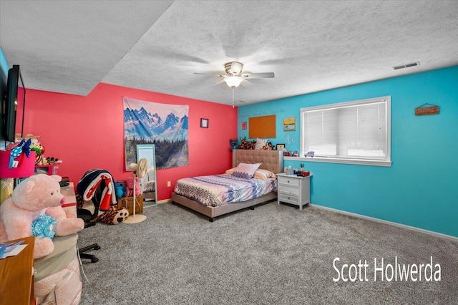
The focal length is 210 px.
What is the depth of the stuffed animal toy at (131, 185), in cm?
385.5
